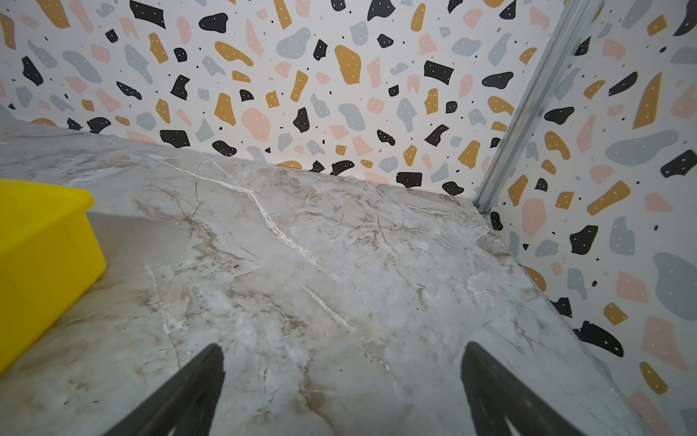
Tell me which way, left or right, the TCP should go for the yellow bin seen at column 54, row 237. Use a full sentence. Measured against the claw, the yellow bin lies left.
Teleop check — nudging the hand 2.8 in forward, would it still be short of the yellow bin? Yes.
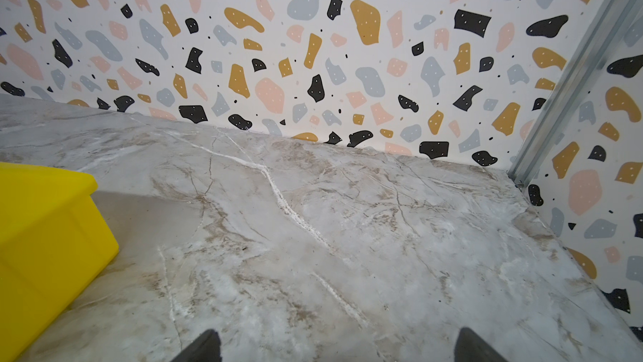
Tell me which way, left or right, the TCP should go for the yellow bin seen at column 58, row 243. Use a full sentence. Measured against the claw, the yellow bin lies left.
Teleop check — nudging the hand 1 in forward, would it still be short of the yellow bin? Yes.
